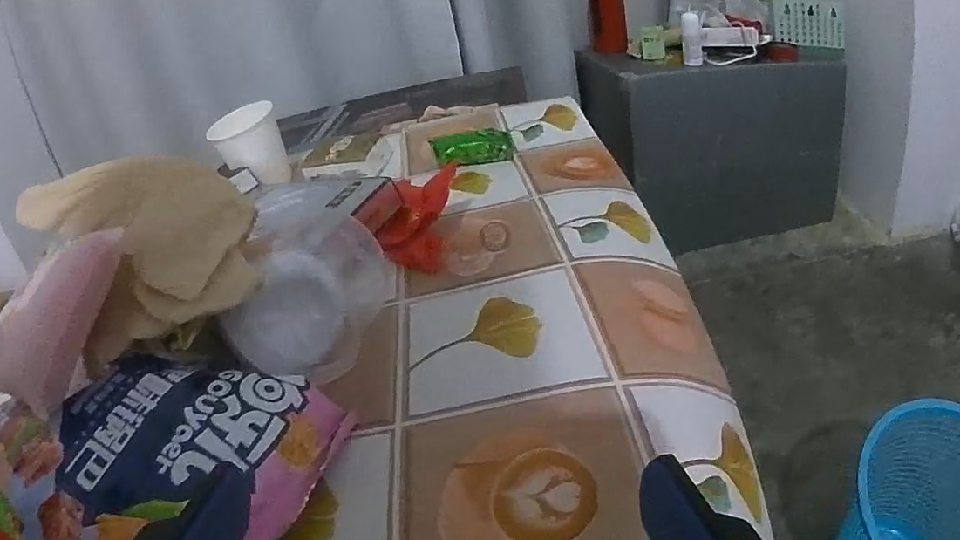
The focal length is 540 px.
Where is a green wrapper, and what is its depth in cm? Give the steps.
Position in the image: (486, 144)
Edge pixels: (435, 155), (511, 140)
Apparent span = sqrt((511 - 435)**2 + (155 - 140)**2) = 77 px
True span ~ 6.9 cm
Depth = focal length * true span / apparent span = 540 * 6.9 / 77 = 48.4 cm
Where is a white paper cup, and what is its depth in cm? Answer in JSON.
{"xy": [244, 136], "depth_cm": 47.2}
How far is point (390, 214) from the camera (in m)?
0.378
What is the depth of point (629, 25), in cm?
107.2
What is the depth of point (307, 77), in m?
1.109
